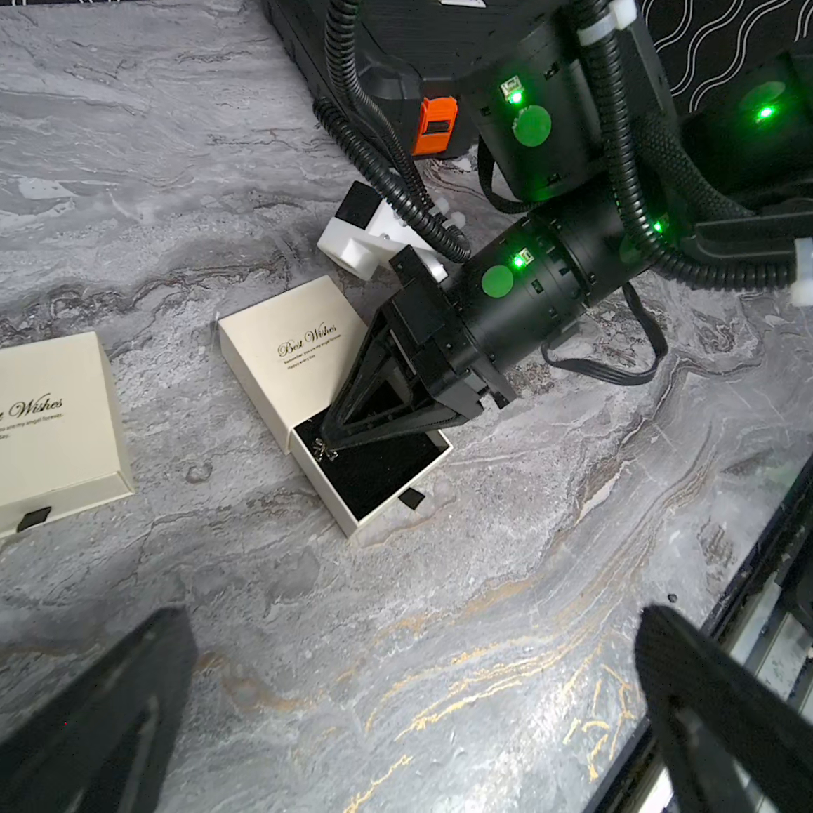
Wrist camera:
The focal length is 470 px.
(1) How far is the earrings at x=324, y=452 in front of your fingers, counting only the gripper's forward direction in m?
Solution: 0.160
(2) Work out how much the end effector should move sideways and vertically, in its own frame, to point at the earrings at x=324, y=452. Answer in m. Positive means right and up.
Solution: [-0.053, -0.075]
